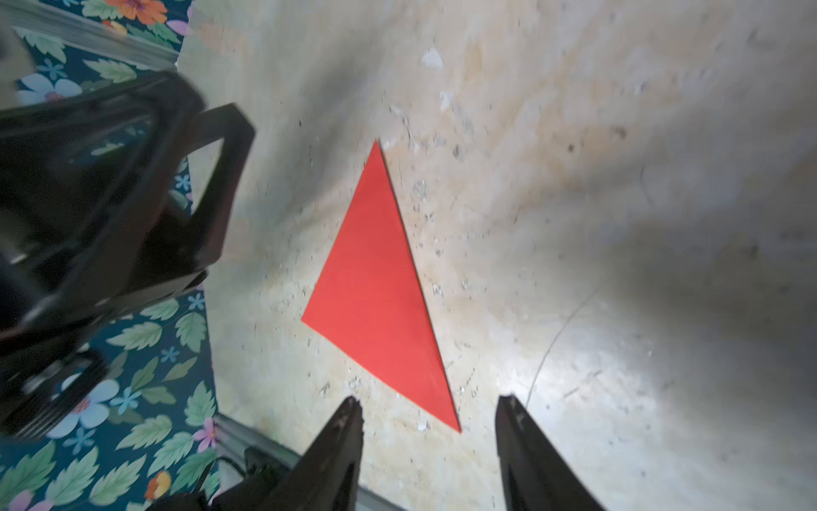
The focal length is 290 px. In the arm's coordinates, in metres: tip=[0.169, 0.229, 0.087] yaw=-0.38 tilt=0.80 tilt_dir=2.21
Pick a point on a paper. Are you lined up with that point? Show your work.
Paper: pixel (379, 292)
Going straight down, the gripper lands at: (522, 340)
Error right in the picture ≈ -0.116 m
Error up in the picture ≈ 0.007 m
Picture right, in the arm's axes = (cos(yaw), sin(yaw)) = (cos(-0.38), sin(-0.38)) = (0.929, -0.371)
Picture up, in the arm's axes = (-sin(yaw), cos(yaw)) = (0.371, 0.929)
Move = error right × picture right + error up × picture up = -0.116 × (0.929, -0.371) + 0.007 × (0.371, 0.929) = (-0.105, 0.050) m
New position = tip + move = (0.169, 0.229) + (-0.105, 0.050) = (0.064, 0.279) m
Distance to move = √((-0.105)² + 0.050²) = 0.116 m
Lined up (within 0.02 m)? 0.116 ≥ 0.02, so no
